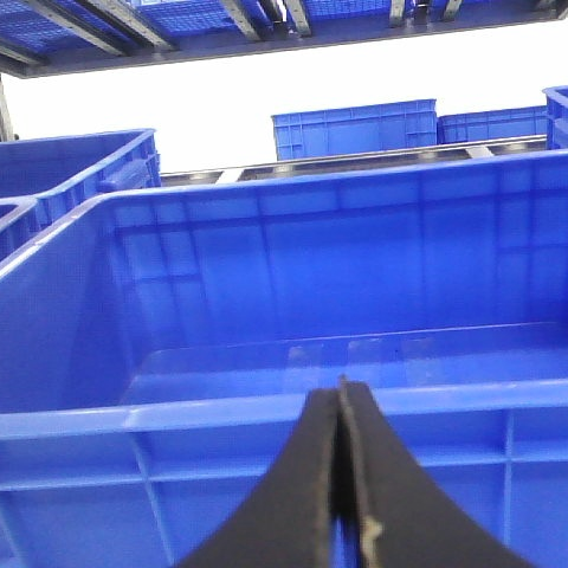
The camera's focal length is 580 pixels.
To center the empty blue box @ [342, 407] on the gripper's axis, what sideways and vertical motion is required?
Left by 0.000 m / up by 0.013 m

